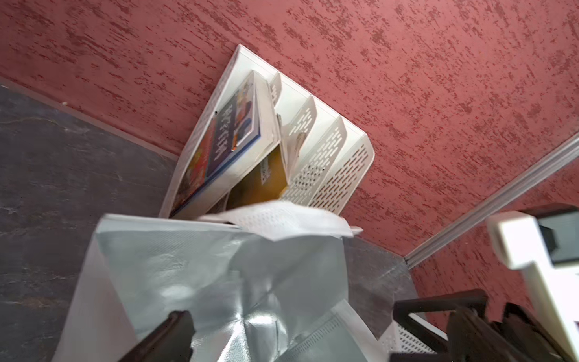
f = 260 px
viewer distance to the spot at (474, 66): 50.4 cm
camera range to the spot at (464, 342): 8.1 cm
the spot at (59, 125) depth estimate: 50.0 cm
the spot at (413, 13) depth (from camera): 44.2 cm
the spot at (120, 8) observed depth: 44.9 cm
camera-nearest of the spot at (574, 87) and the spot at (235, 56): the spot at (235, 56)
